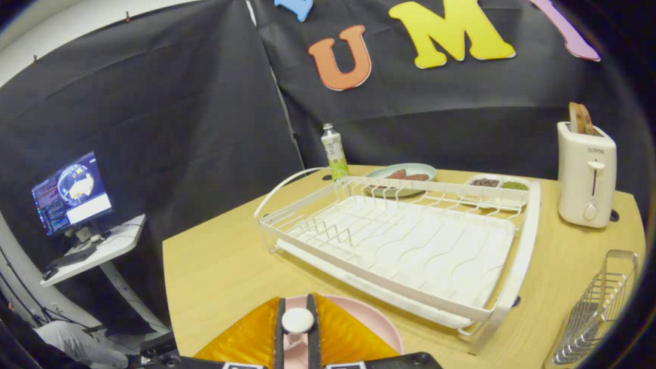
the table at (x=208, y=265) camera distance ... 40.3 centimeters.
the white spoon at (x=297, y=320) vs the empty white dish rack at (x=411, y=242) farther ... The empty white dish rack.
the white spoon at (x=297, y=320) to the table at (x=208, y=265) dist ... 39.2 centimeters.
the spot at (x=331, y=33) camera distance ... 81.7 centimeters.
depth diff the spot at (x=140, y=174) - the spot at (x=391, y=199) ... 29.6 centimeters.
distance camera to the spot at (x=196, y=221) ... 102.2 centimeters.
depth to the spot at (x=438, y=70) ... 62.3 centimeters.
